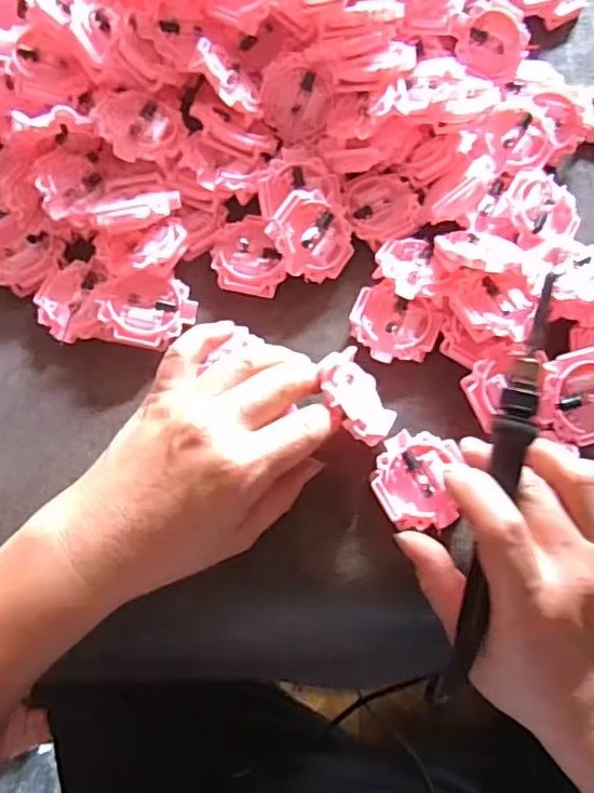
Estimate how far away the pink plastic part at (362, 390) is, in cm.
33.9
